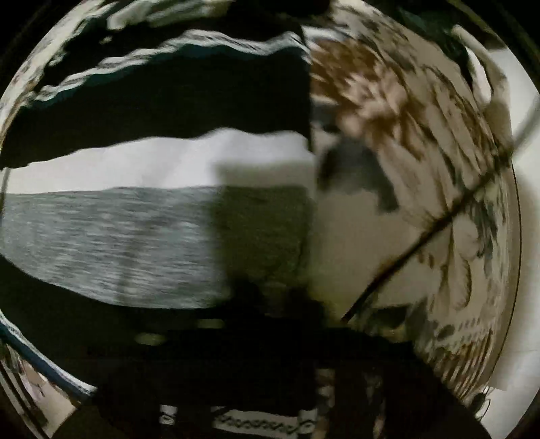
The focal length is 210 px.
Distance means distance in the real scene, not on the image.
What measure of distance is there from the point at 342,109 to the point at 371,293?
123 millimetres

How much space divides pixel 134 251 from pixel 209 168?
6.8 centimetres

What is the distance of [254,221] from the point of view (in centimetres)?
11.4

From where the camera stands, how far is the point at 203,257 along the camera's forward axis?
0.110m

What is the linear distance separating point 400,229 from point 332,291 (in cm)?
6.2

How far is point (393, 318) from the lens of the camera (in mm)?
115

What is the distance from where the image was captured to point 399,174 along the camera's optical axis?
123mm

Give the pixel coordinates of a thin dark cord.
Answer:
[439,223]

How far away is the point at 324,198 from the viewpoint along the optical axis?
119mm

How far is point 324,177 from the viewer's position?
12.0 centimetres

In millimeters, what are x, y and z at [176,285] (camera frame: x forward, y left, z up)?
(107, 55, -33)

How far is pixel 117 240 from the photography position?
10.4 cm

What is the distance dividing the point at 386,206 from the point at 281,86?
4.33 inches

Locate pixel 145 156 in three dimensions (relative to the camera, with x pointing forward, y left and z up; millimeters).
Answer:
(109, 81, 46)

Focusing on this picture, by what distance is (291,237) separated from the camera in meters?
0.116
